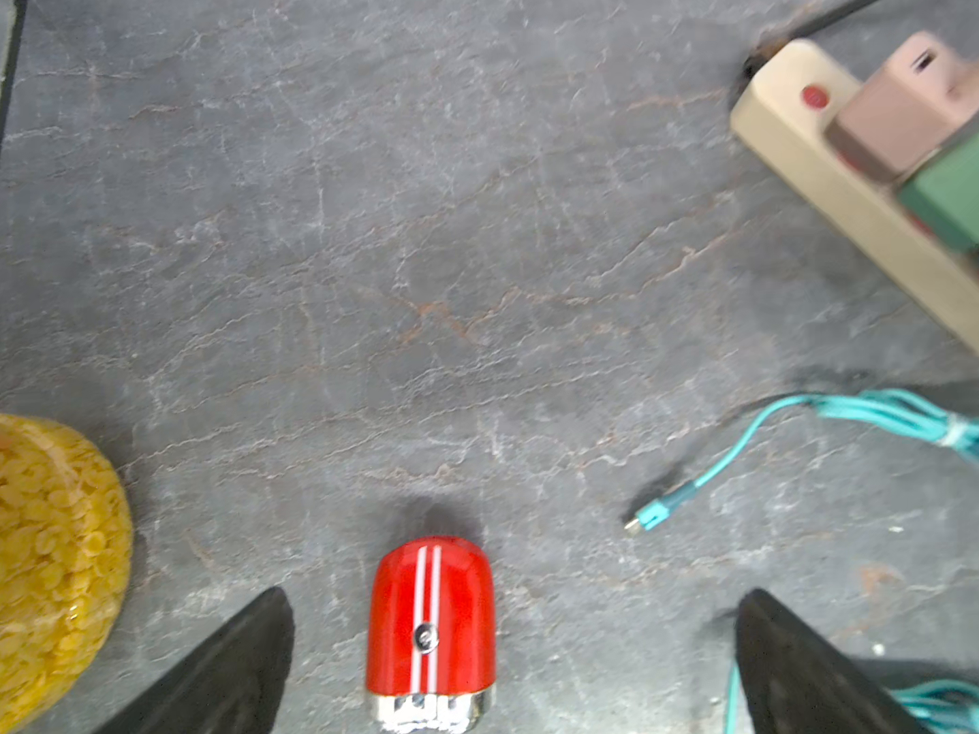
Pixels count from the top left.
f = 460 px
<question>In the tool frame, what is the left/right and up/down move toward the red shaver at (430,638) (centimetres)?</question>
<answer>It's 3.6 centimetres left and 10.1 centimetres down in the gripper's frame.</answer>
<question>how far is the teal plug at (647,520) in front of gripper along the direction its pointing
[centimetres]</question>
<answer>I'd say 10.1 centimetres.</answer>
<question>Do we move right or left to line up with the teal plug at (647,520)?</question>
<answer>right</answer>
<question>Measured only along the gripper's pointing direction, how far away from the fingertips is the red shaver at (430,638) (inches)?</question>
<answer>Around 2.2 inches forward.</answer>
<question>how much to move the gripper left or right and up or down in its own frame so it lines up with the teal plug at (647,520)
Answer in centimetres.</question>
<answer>The in-plane displacement from the gripper axis to the teal plug at (647,520) amounts to 6.4 centimetres right and 8.4 centimetres down.</answer>
